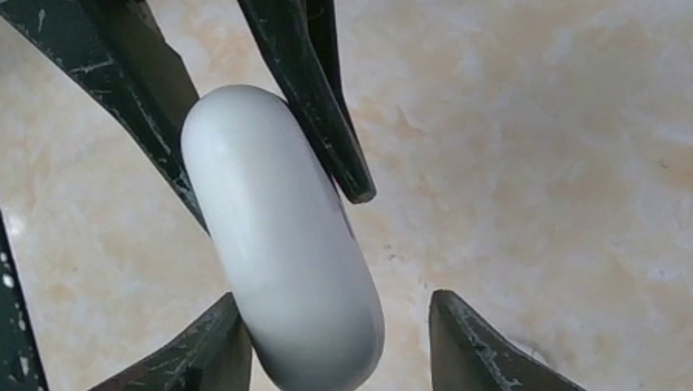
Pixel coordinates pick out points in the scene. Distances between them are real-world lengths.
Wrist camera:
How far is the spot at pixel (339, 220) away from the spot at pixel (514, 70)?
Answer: 321mm.
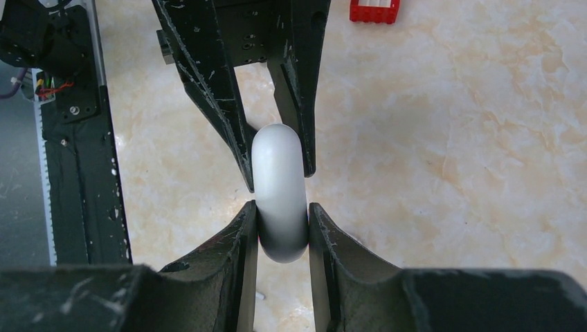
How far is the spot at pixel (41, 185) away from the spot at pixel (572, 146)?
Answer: 751mm.
